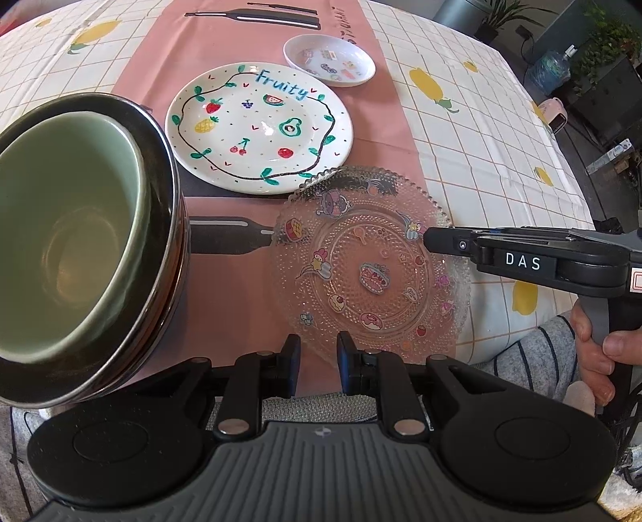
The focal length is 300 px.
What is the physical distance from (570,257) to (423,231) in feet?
0.44

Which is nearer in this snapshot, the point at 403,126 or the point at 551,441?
the point at 551,441

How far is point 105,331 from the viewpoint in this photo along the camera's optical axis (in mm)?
73

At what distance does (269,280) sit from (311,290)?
0.03m

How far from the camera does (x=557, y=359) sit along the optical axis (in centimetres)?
16.7

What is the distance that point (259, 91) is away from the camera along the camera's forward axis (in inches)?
8.80

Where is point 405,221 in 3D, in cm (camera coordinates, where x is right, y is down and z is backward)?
(6.4, -3.6, -22.4)

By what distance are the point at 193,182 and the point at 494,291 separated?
26.3cm

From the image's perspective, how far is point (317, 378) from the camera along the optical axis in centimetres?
17.6

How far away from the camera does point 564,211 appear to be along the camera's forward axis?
335mm

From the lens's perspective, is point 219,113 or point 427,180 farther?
point 427,180

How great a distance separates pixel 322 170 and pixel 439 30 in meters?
0.52

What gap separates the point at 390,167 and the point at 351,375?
7.70 inches

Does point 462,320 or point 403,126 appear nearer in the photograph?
point 462,320

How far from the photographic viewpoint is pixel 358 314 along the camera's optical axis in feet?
0.63

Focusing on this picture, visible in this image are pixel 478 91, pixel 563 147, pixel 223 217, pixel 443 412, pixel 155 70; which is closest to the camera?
pixel 443 412

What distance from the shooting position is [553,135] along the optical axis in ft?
1.40

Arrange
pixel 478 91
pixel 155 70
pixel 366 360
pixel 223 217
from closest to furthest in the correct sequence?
1. pixel 366 360
2. pixel 223 217
3. pixel 155 70
4. pixel 478 91

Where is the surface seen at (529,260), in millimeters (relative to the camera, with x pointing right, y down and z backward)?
(97, -3, -116)

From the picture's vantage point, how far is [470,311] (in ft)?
0.73

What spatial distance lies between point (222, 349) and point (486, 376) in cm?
14.0

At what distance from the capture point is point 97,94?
8.4 centimetres

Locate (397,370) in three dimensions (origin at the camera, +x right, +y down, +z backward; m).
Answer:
(0.024, 0.032, -0.087)
